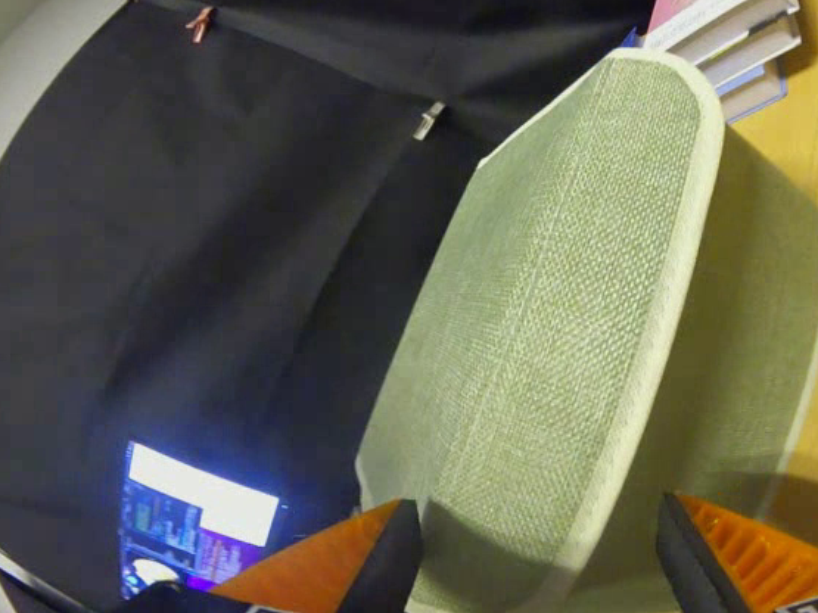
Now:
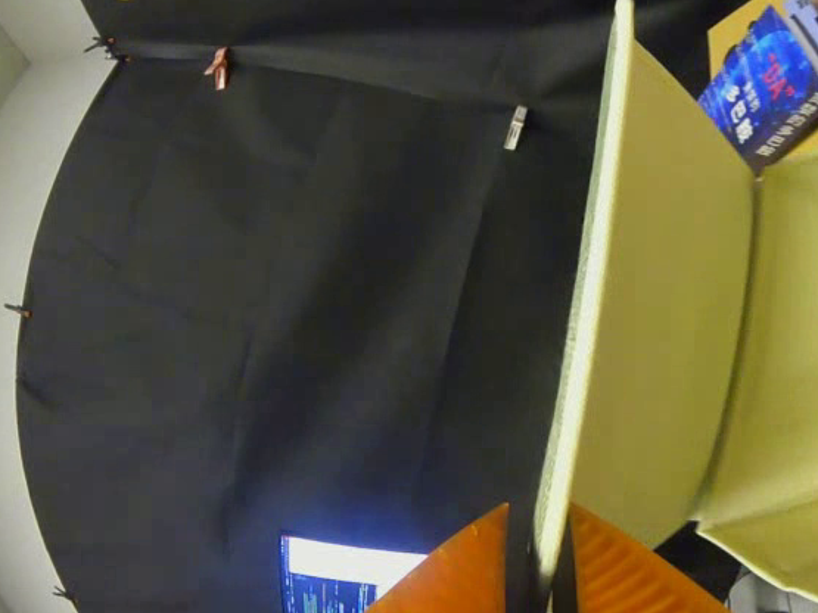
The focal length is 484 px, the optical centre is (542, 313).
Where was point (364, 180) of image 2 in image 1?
[285, 142]
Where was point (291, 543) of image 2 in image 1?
[135, 448]
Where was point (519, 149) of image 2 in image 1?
[426, 140]
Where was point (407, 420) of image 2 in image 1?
[262, 362]
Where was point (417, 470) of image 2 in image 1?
[261, 410]
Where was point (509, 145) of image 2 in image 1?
[418, 135]
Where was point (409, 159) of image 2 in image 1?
[328, 130]
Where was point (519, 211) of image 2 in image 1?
[410, 193]
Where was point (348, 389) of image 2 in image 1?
[219, 323]
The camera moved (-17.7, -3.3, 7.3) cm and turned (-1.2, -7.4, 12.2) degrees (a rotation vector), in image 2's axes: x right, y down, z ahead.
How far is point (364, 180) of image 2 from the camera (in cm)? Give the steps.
Match in image 1: (285, 142)
Lens distortion: too large to triangulate
Estimated depth ~ 91.5 cm
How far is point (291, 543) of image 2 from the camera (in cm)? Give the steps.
Match in image 1: (135, 448)
Lens distortion: too large to triangulate
Estimated depth ~ 68.7 cm
